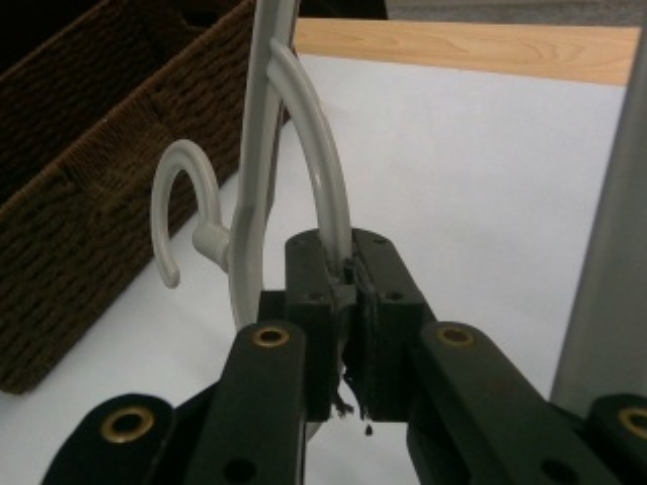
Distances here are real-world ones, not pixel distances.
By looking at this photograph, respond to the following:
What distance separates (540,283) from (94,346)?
0.323 meters

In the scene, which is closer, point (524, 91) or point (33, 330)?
point (33, 330)

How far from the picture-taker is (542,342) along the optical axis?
0.785ft

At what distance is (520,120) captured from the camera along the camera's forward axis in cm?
33.7

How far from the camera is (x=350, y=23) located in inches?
20.91

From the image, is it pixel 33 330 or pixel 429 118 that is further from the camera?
pixel 429 118

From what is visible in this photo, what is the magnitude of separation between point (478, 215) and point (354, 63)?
0.237 meters

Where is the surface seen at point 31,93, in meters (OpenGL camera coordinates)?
(-0.328, 0.167, -0.471)

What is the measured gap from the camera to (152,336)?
326 mm

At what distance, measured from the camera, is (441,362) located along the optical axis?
6.6cm

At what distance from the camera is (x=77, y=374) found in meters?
0.328

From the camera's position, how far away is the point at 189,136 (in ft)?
1.158

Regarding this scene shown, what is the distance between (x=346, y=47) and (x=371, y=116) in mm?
155

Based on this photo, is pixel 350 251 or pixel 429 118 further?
pixel 429 118

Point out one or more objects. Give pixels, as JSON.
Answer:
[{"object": "hook", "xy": [182, 150]}]

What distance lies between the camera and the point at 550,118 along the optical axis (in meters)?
0.329

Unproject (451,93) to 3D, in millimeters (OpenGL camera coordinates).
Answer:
(108, 126, -378)

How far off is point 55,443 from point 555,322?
0.334 metres
